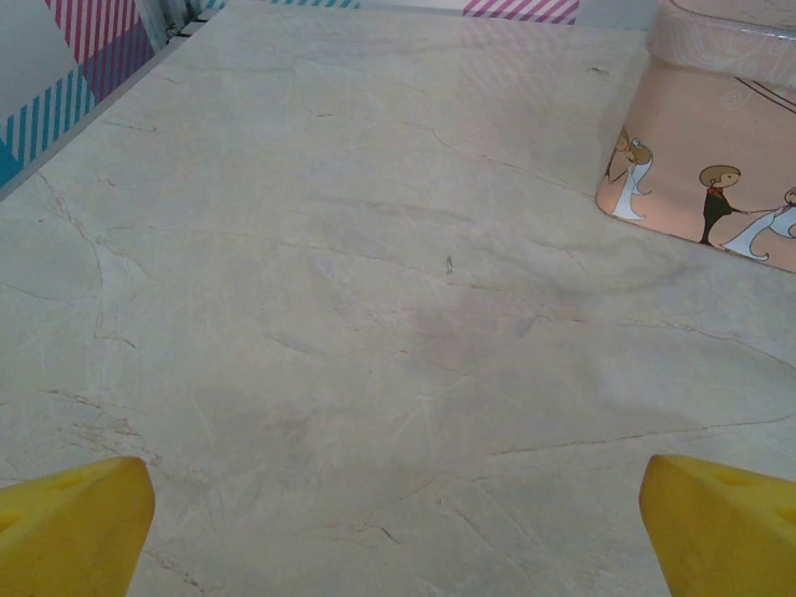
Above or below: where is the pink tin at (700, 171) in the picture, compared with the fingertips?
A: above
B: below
A
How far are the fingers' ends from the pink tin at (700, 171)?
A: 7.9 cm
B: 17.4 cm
B
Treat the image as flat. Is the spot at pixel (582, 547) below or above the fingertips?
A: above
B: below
B
